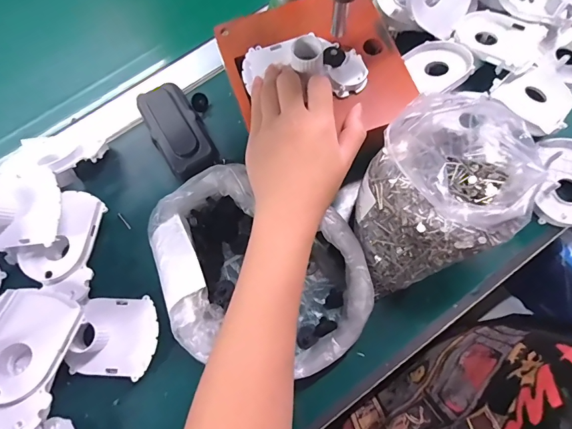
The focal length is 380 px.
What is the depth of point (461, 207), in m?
0.254
